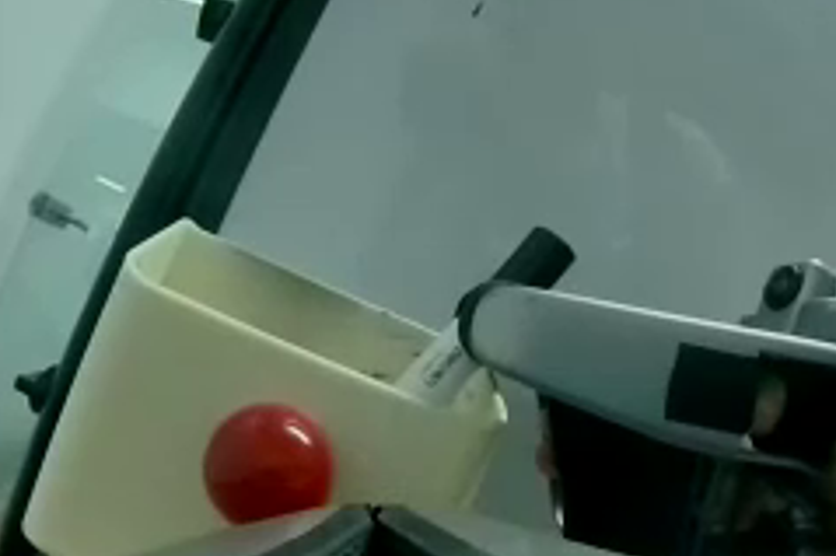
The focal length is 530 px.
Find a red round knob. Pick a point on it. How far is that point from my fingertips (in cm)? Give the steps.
Where the fingertips would meet: pixel (403, 495), depth ≈ 11.0 cm
Red round knob: pixel (267, 463), depth ≈ 12.3 cm
Forward = object depth − fingertip depth = 12.3 − 11.0 = 1.3 cm
Right of the fingertips ≈ -3.2 cm
Down from the fingertips ≈ -0.2 cm
Straight-line distance = √(forward² + right² + down²) = √(1.3² + (-3.2)² + (-0.2)²) = 3.5 cm
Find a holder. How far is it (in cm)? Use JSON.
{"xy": [187, 375], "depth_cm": 13.9}
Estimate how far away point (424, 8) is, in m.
0.289
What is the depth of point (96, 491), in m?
0.136
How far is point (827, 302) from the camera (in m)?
0.143
